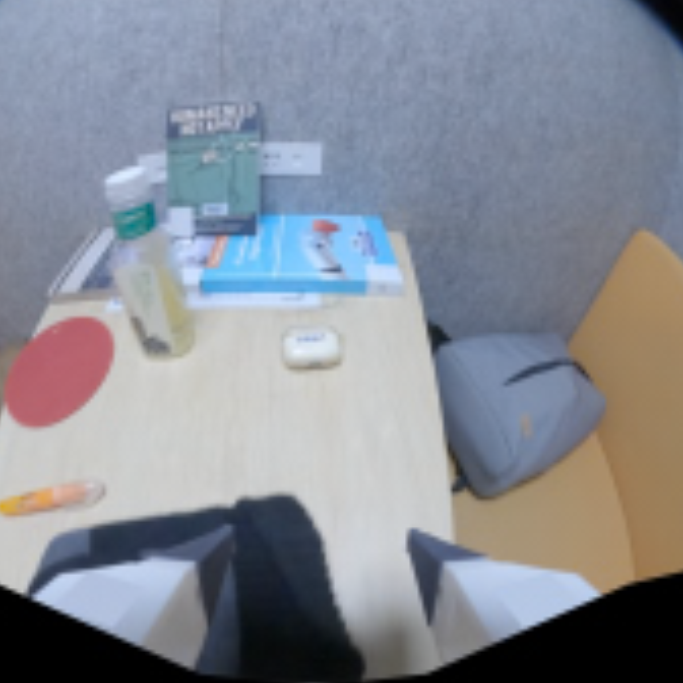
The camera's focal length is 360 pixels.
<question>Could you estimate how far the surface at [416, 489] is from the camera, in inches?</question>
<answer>approximately 11.0 in</answer>
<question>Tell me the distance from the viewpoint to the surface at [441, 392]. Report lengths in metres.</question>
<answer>approximately 0.604 m</answer>
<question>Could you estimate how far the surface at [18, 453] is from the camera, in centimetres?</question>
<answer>approximately 24.1 cm</answer>
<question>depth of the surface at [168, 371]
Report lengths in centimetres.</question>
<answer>approximately 34.3 cm</answer>
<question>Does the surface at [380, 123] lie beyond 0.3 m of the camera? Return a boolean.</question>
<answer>true</answer>
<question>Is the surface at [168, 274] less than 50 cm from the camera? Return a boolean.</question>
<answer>true</answer>
